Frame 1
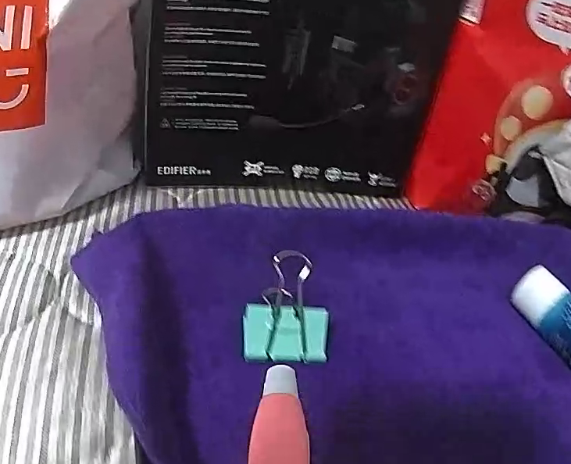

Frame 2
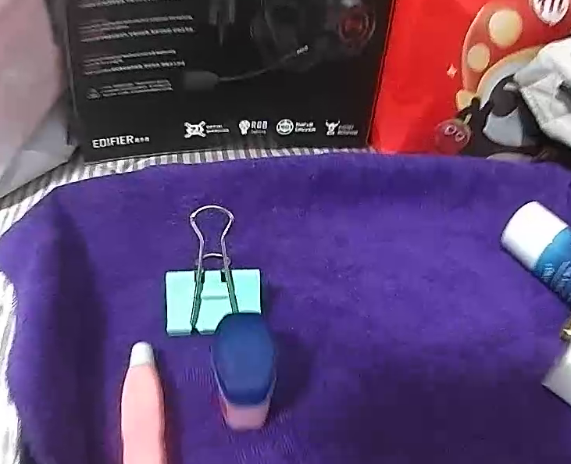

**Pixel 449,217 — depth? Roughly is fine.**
Maybe 29 centimetres.

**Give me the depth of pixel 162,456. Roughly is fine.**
Around 15 centimetres.

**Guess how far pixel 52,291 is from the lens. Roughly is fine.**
Somewhere near 18 centimetres.

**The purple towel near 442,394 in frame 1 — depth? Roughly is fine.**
The camera is 24 centimetres from the purple towel near 442,394 in frame 1.

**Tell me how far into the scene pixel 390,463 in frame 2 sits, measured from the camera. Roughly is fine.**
The depth is 16 centimetres.

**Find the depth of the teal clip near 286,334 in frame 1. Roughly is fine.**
24 centimetres from the camera.

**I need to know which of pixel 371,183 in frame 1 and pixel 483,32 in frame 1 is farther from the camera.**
I'd go with pixel 371,183 in frame 1.

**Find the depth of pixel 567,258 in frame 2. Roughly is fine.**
About 24 centimetres from the camera.

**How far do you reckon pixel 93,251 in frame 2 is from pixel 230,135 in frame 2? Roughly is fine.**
15 centimetres or so.

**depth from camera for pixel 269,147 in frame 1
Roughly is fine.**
Its depth is about 36 centimetres.

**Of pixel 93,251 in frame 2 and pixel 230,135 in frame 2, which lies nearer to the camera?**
The nearer one is pixel 93,251 in frame 2.

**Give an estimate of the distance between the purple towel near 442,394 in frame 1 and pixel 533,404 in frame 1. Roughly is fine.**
6 centimetres

